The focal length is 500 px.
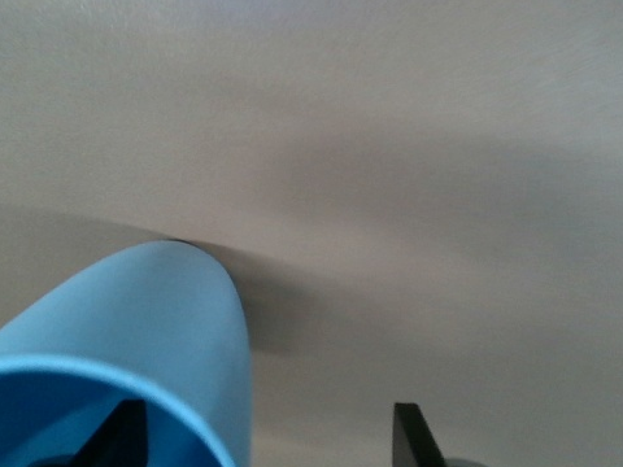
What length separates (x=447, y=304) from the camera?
0.687 ft

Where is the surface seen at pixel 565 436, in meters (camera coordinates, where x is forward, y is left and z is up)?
(0.232, -0.118, -0.095)

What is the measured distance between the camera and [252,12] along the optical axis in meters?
0.172

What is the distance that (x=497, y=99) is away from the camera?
0.603 feet

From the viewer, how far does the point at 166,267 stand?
160mm

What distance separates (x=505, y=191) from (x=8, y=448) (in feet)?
0.613

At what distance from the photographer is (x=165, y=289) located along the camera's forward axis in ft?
0.459

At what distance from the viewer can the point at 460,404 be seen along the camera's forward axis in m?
0.226

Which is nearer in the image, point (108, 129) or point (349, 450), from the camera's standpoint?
point (108, 129)

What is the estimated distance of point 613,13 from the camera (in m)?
0.175

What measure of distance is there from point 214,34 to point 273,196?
0.201 ft

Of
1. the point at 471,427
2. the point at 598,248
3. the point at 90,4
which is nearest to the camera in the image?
the point at 90,4

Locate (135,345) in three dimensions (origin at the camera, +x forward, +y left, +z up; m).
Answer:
(0.108, 0.038, -0.024)

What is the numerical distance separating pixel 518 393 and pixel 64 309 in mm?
193

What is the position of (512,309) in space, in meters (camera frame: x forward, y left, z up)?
(0.211, -0.084, -0.032)

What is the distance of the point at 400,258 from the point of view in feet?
0.665

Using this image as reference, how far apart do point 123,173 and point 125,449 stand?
0.100 metres

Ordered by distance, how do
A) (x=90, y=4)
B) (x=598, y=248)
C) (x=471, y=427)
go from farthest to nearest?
(x=471, y=427)
(x=598, y=248)
(x=90, y=4)

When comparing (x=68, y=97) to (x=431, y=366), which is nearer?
(x=68, y=97)

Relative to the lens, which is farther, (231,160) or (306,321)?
(306,321)

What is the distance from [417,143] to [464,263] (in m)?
0.054

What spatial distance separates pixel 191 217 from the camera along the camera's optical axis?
19.5 cm

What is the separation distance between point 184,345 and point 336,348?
0.355ft
